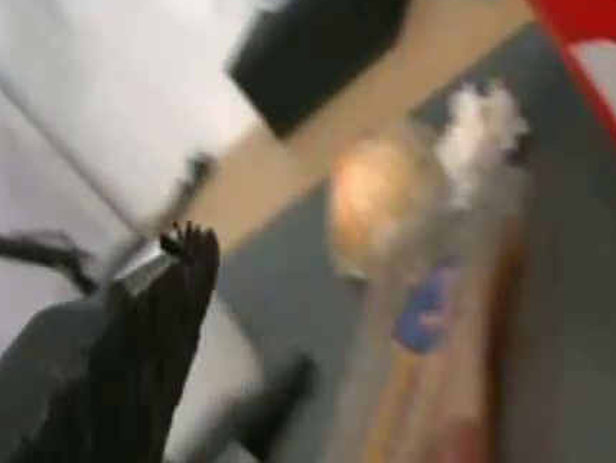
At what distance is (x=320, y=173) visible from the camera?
736 mm

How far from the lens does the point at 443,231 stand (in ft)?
1.421

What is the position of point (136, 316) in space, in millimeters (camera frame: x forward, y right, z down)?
(102, -23, 9)

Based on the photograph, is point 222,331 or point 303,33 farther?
point 303,33

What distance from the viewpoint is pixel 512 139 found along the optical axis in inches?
17.89

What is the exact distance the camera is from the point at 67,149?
1.242 m

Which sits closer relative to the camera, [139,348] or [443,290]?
[139,348]

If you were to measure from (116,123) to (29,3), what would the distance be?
0.169 m

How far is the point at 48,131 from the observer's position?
123.1 cm

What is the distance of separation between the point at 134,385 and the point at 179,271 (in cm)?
1.8

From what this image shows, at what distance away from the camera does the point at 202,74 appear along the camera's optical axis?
3.497ft

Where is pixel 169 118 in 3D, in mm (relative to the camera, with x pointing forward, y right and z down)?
(1135, -202, -127)

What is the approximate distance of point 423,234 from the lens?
0.454 meters

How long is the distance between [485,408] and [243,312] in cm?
36.9

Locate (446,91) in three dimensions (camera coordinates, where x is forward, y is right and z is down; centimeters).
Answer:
(60.1, 12.0, -9.1)

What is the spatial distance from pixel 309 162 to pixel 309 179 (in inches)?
1.32

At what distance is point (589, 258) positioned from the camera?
1.168ft

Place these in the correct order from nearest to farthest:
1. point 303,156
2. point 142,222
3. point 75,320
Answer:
point 75,320
point 303,156
point 142,222

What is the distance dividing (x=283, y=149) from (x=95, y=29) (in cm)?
37.3

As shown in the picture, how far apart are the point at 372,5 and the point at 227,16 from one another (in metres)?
0.286

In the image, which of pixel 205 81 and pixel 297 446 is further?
pixel 205 81

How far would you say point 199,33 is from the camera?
1.031 meters

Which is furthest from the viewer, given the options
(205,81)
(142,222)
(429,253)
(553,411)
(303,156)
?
(142,222)
